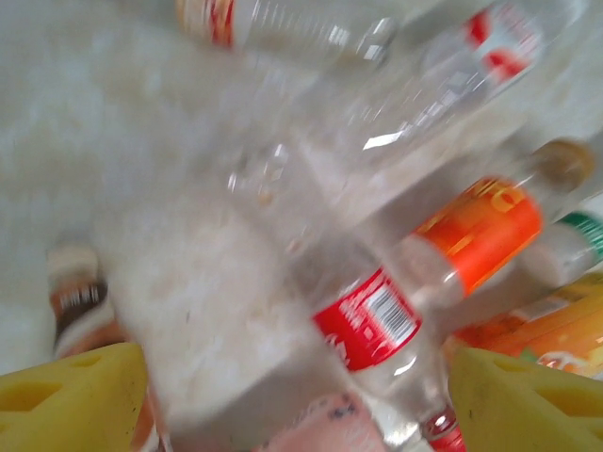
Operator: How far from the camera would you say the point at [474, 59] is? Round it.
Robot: 10 inches.
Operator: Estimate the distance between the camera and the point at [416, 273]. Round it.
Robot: 11 inches.
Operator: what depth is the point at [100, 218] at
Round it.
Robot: 11 inches.
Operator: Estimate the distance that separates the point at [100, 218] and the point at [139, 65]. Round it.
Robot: 5 inches.
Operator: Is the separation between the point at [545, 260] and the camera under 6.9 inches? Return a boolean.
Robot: False
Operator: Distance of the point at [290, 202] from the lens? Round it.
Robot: 12 inches.
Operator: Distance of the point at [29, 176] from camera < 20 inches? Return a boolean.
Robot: True
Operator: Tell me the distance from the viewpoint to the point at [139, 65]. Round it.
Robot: 12 inches.
